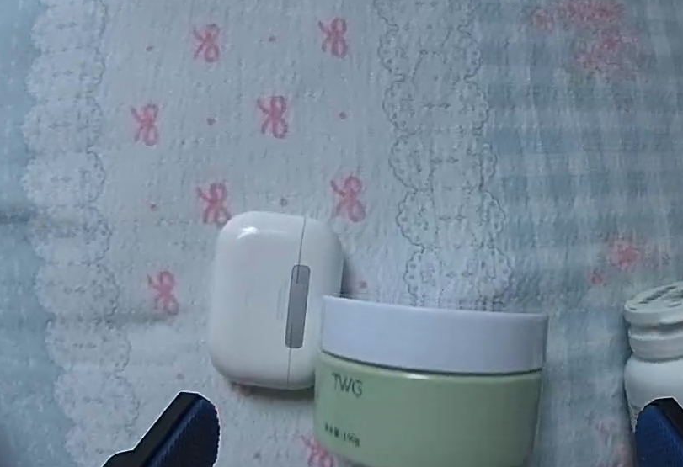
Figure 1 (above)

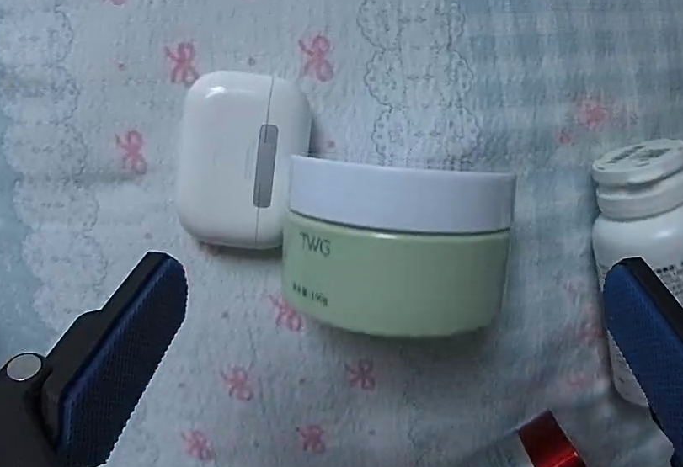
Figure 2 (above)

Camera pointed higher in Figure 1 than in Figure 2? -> yes
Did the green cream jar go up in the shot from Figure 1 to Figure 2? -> yes
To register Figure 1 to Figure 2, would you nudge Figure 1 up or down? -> up
